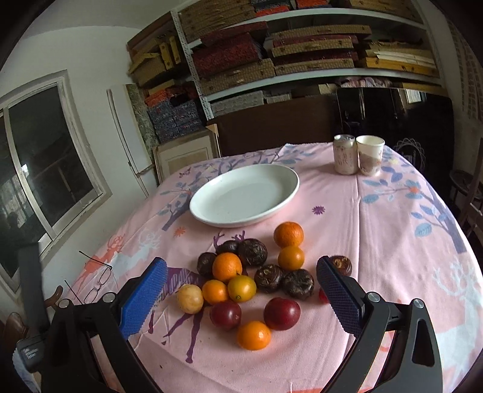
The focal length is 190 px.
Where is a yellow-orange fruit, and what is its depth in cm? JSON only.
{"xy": [241, 288], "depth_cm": 21.4}
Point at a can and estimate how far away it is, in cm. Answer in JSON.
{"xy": [344, 154], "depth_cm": 38.1}
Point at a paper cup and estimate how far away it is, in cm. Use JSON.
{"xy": [369, 154], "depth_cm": 33.9}
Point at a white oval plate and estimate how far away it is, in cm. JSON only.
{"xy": [244, 196], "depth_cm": 45.5}
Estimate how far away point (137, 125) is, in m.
1.343
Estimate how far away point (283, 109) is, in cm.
107.2
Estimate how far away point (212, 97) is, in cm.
117.5
